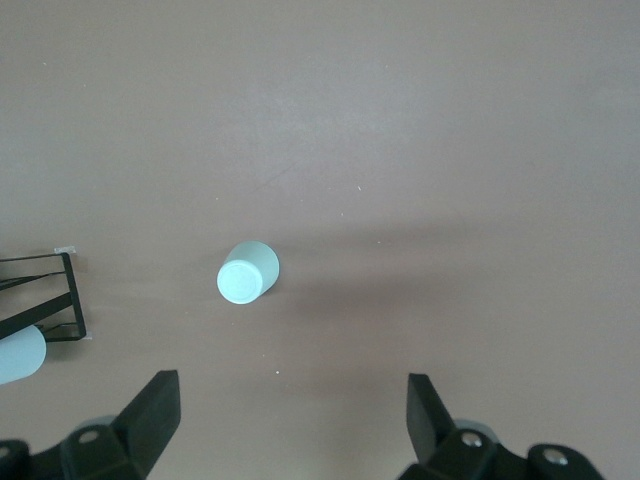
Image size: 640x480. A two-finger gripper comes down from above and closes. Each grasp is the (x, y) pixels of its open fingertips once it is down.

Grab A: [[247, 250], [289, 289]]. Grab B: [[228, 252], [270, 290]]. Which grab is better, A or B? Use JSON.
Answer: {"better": "B", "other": "slips"}

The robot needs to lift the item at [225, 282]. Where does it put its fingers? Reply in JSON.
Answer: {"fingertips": [[222, 253], [271, 293]]}

